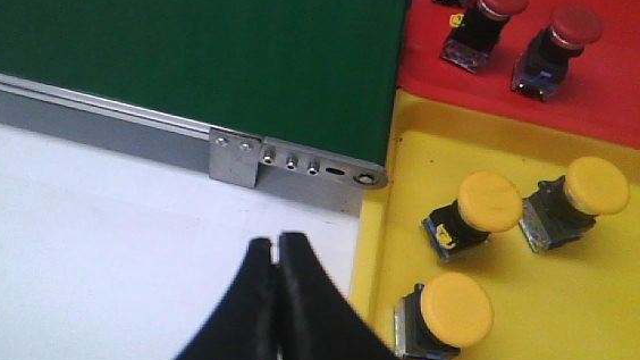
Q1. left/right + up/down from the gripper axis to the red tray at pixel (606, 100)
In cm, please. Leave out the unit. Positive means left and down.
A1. -27.0, 7.2

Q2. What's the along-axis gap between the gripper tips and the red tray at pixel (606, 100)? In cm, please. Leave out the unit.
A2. 34.8

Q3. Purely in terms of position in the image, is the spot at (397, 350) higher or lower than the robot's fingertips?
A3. Lower.

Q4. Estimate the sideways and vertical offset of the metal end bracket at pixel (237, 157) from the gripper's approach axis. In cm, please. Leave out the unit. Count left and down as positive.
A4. 2.8, 7.6

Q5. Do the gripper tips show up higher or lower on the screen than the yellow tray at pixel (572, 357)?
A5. Higher.

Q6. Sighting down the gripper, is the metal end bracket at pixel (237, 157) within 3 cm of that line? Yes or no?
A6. No.

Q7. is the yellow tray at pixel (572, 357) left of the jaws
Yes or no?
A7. No.

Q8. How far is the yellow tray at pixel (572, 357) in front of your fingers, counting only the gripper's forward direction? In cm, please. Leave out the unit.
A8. 18.7

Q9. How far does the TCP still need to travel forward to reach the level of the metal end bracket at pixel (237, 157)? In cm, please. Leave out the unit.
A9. 23.6

